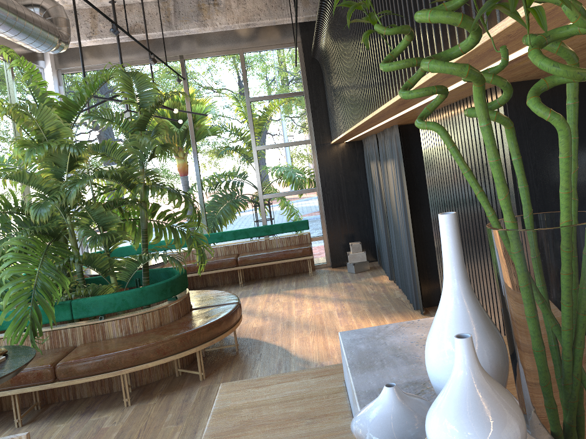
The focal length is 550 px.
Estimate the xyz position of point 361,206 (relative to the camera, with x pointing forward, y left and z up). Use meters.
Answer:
(9.08, -1.13, 0.22)

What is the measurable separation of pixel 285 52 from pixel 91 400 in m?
6.11

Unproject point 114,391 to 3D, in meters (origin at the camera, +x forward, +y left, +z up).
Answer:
(5.12, 1.53, -1.48)

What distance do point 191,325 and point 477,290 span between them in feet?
8.19

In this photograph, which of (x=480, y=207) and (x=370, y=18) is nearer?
(x=370, y=18)

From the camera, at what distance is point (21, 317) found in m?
4.68

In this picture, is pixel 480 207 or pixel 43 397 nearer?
pixel 480 207

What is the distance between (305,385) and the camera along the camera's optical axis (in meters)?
1.76

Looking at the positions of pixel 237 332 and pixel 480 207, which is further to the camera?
pixel 237 332

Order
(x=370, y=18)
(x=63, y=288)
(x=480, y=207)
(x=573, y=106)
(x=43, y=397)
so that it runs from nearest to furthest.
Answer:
(x=573, y=106) → (x=370, y=18) → (x=480, y=207) → (x=43, y=397) → (x=63, y=288)

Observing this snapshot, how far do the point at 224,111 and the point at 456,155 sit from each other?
27.8 feet

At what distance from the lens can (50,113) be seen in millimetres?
5397

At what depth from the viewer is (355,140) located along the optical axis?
8.71 metres

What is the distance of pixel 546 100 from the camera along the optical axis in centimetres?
289

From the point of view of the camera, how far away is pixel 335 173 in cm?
903

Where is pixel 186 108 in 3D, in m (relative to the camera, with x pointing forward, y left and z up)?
(9.17, 1.75, 1.83)

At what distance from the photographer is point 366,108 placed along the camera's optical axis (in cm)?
455

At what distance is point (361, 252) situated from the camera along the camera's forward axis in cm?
848

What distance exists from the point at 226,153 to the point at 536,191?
682 cm

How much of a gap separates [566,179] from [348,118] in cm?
532

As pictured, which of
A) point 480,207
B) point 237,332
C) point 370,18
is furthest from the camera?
point 237,332

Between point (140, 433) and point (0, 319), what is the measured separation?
4.79 ft

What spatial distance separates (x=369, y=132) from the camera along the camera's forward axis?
21.6 ft
